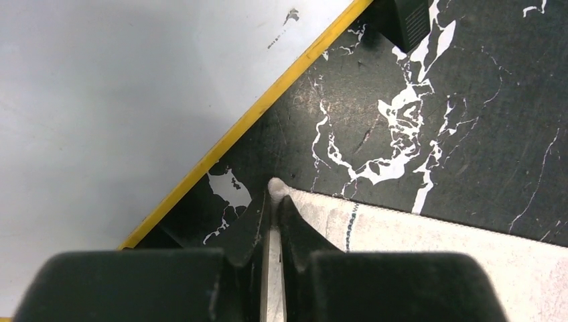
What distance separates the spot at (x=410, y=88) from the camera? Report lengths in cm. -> about 14.0 cm
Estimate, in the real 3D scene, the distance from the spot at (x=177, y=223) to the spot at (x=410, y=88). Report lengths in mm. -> about 137 mm
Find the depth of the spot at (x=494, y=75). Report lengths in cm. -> about 14.1 cm
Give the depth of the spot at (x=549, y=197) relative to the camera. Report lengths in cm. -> about 15.9 cm
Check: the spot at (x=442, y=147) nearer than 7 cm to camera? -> no
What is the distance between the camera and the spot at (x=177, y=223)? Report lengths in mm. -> about 152 mm
